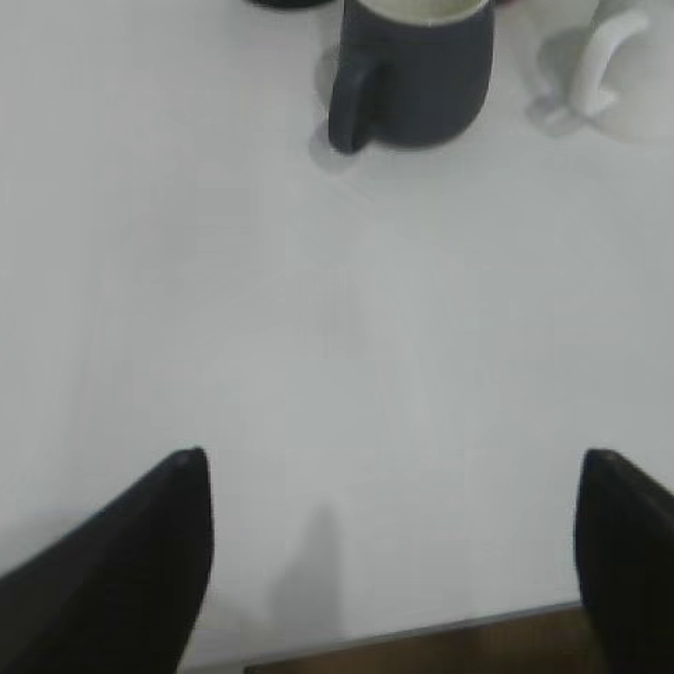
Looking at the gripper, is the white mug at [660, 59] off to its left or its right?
Easy: right.
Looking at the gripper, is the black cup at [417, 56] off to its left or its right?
Easy: right.
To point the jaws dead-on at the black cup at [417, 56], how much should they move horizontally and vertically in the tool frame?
It's 0.017 metres right and 0.068 metres up.
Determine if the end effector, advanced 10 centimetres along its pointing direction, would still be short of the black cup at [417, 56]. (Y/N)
Y.
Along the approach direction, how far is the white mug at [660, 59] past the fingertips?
I'd say 0.298 metres.
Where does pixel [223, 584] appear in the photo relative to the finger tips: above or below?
Pixel [223, 584] appears below the finger tips in the photo.
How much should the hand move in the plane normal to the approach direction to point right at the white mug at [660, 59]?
Move 0.149 metres right and 0.066 metres up.
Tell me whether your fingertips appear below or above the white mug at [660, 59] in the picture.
In the picture, the fingertips are below the white mug at [660, 59].
